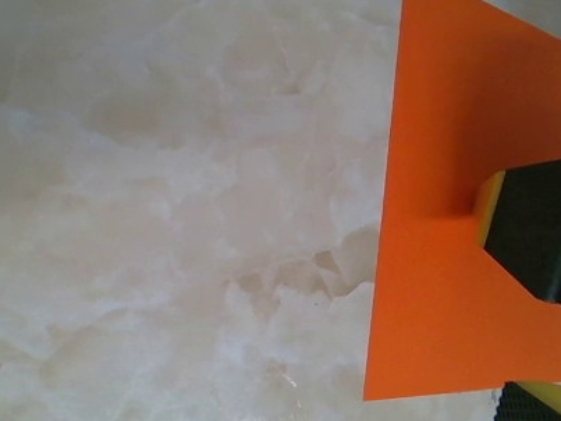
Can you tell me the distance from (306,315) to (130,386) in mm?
76

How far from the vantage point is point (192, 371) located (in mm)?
193

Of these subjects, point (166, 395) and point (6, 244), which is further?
point (166, 395)

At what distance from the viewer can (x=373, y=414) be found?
247mm

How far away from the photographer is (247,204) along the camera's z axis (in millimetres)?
204

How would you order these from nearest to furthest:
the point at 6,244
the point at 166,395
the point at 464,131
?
the point at 6,244 → the point at 166,395 → the point at 464,131

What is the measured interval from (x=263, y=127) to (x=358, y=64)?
0.187 feet

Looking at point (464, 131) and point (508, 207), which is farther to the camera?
point (464, 131)

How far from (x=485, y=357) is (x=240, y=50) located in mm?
202

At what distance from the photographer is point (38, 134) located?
6.26 inches

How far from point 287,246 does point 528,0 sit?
0.673 ft

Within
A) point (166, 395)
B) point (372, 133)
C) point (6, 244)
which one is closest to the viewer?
point (6, 244)

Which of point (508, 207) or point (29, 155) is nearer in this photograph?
point (29, 155)

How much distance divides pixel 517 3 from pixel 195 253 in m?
0.228

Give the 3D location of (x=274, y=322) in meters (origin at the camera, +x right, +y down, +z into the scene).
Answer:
(-0.003, 0.043, 0.214)

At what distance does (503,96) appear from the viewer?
11.68 inches

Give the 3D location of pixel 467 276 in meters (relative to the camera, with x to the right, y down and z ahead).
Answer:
(0.092, 0.033, 0.282)

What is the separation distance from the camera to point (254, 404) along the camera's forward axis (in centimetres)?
20.9

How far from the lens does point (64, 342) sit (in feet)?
0.544

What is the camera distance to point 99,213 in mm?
171

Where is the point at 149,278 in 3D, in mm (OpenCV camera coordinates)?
(-44, 23, 182)

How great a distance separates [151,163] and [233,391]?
89 millimetres

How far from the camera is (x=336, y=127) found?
229 millimetres
